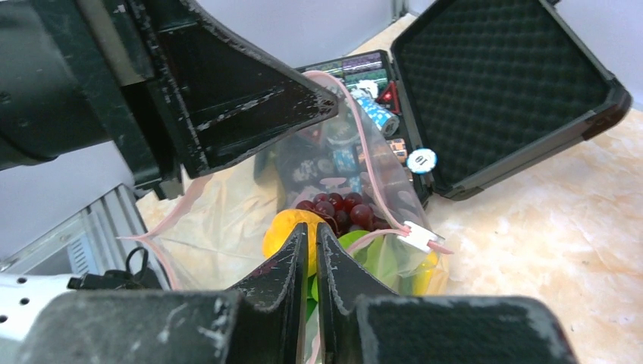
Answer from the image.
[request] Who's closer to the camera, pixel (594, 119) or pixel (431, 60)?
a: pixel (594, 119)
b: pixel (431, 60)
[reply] a
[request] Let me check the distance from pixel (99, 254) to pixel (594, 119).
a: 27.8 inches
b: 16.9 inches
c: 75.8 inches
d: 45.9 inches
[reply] a
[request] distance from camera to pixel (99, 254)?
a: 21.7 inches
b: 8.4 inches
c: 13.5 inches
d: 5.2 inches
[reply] a
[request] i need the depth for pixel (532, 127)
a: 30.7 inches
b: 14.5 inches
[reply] b
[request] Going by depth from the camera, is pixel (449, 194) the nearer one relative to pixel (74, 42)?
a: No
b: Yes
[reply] a
